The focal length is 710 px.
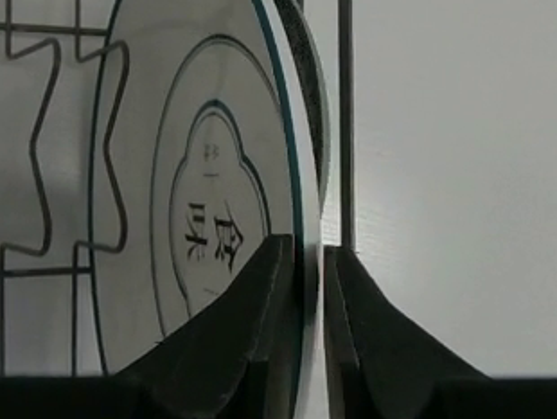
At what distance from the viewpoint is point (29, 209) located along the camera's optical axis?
13.16 inches

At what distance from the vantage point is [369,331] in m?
0.095

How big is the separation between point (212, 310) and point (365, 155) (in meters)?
0.295

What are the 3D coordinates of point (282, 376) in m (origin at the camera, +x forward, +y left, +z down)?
(0.114, -0.001, 0.026)

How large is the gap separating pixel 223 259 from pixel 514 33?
0.305 metres

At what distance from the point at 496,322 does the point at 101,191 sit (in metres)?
0.253

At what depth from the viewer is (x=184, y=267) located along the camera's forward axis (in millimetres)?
215

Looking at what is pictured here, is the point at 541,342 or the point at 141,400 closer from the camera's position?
the point at 141,400

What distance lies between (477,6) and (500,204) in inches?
4.72

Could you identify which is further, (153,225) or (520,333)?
(520,333)

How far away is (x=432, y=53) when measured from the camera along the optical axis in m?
0.402

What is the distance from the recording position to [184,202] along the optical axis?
212 mm

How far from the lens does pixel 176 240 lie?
0.220 m

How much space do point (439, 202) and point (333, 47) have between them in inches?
4.27

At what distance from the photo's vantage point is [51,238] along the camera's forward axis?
1.107 feet

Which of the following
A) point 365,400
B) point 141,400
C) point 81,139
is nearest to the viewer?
point 141,400

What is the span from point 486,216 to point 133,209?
23.9cm

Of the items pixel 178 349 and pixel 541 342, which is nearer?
pixel 178 349

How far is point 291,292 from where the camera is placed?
13.0 cm

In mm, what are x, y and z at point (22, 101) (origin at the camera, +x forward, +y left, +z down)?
(331, 119, -50)

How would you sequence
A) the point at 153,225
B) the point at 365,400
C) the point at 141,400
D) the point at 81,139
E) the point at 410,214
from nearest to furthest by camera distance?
the point at 141,400
the point at 365,400
the point at 153,225
the point at 81,139
the point at 410,214

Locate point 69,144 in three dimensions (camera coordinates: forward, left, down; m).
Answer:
(0.339, 0.099, -0.031)

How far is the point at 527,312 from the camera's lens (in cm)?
43.0
